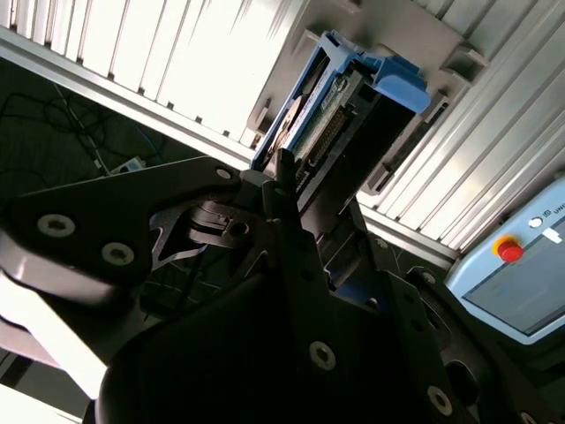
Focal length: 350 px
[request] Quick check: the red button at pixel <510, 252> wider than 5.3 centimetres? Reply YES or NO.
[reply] NO
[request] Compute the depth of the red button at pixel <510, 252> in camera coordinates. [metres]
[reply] Roughly 0.481 metres from the viewpoint.
